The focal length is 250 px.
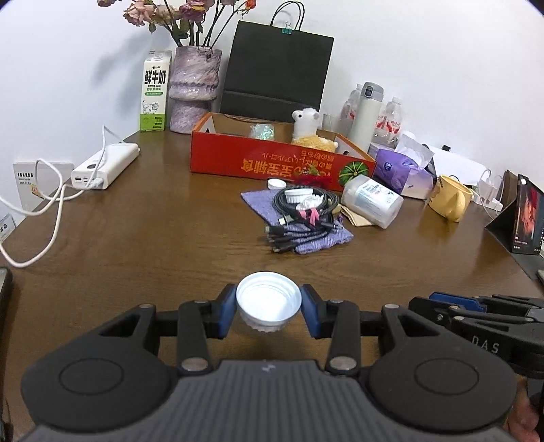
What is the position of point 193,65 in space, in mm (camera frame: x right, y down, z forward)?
(-187, -394, 506)

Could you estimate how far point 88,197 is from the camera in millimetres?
289

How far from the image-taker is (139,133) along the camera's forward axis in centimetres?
57.2

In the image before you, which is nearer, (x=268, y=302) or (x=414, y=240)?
(x=268, y=302)

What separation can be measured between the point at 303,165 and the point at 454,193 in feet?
1.10

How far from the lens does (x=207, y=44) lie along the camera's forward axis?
0.49m

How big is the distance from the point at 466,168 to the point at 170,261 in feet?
3.20

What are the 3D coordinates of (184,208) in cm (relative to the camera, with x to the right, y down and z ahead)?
(-10.8, -2.5, 30.8)

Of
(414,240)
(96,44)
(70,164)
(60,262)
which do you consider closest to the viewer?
(60,262)

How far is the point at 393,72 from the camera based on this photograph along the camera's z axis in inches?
24.68

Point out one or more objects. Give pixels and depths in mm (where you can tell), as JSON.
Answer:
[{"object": "yellow mug", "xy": [450, 202], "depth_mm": 440}, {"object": "white round cap", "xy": [268, 302], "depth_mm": 130}, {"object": "red cardboard box", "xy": [282, 163], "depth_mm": 406}, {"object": "clear wipes tub", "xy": [372, 201]}, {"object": "milk carton", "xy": [155, 95], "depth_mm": 557}, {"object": "white power bank", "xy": [105, 165], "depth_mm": 314}]

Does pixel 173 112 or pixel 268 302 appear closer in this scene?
pixel 268 302

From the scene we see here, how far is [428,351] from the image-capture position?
0.06 m

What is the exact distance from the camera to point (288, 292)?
136 millimetres

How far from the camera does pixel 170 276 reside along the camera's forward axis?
0.695ft

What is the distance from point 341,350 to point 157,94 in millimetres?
703

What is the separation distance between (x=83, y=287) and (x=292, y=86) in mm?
606

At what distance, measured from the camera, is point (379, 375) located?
5.1 centimetres
